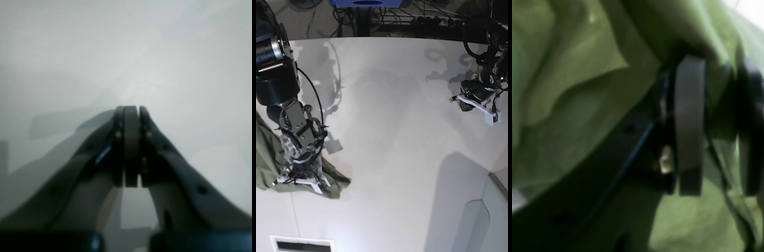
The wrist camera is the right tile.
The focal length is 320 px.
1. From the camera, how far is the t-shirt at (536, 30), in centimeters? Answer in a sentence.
The estimated depth of the t-shirt at (536, 30) from the camera is 12.2 centimeters.
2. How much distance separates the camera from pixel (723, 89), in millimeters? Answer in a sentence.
From where the picture was taken, pixel (723, 89) is about 104 millimeters away.
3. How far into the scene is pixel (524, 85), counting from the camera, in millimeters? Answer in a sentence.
Pixel (524, 85) sits 122 millimeters from the camera.
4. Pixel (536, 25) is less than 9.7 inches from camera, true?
Yes.
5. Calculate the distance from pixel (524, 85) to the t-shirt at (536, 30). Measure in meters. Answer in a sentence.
The distance of pixel (524, 85) from the t-shirt at (536, 30) is about 0.020 meters.
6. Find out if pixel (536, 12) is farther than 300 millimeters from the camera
No.
